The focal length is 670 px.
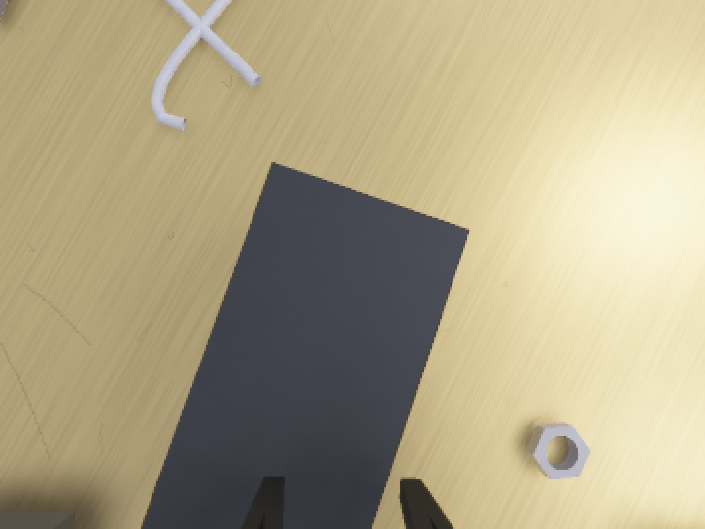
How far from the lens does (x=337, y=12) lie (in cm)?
23.6

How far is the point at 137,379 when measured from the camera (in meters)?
0.22

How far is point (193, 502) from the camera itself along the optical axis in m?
0.15

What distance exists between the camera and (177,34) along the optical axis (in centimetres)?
23.3

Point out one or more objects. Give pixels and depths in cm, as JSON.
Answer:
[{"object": "nut", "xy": [573, 458], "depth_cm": 22.0}, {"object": "block", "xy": [296, 411], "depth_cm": 15.2}]

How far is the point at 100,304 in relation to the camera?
0.733 ft

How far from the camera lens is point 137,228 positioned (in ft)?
0.74

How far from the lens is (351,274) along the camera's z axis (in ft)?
0.51
